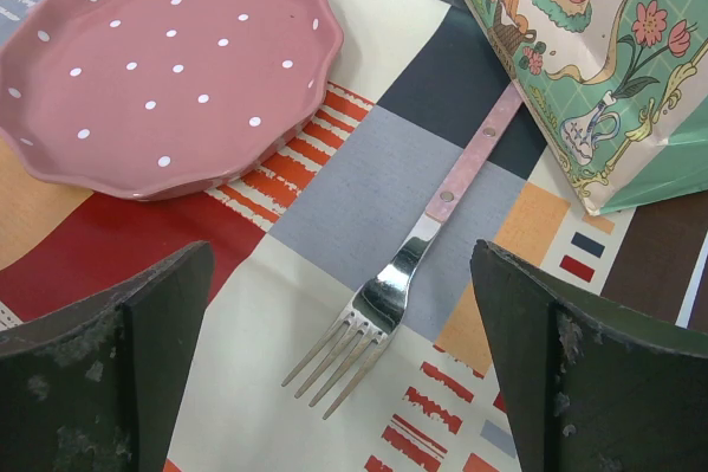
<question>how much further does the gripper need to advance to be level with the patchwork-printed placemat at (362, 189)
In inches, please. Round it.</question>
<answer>3 in or so.</answer>
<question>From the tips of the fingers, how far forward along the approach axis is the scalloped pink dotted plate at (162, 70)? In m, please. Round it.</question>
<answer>Close to 0.15 m.</answer>
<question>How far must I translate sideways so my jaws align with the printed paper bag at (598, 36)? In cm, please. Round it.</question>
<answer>Estimate: 10 cm to the right.</answer>
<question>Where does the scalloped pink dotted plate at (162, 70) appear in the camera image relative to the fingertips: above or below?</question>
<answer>In the camera image, the scalloped pink dotted plate at (162, 70) is above the fingertips.</answer>
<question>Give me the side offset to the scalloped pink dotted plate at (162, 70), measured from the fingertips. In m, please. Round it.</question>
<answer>From here, 0.11 m to the left.</answer>
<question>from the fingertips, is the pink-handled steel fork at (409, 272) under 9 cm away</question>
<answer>Yes.</answer>
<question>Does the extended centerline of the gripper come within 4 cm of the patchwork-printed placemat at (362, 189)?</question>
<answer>No.</answer>
